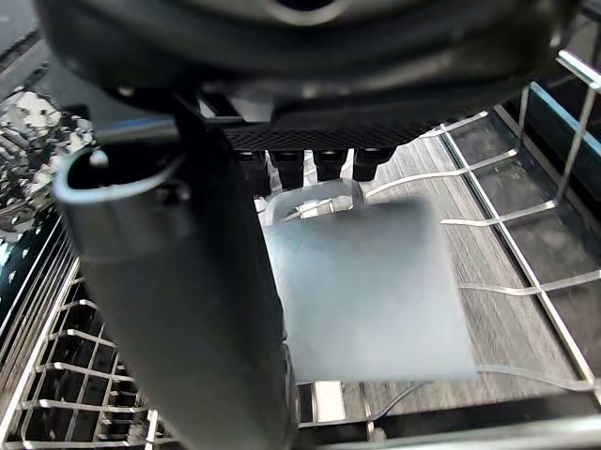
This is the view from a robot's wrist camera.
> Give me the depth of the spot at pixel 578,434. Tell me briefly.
The camera is 0.092 m from the spot at pixel 578,434.
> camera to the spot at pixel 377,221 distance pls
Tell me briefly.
I'd say 0.132 m.
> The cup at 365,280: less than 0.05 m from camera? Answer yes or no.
No.
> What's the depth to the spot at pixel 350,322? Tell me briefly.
I'd estimate 0.119 m.
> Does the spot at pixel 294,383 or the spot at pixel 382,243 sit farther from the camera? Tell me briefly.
The spot at pixel 382,243.
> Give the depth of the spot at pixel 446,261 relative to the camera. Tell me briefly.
The spot at pixel 446,261 sits about 0.121 m away.
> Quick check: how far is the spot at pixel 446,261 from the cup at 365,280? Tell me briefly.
I'd say 0.035 m.
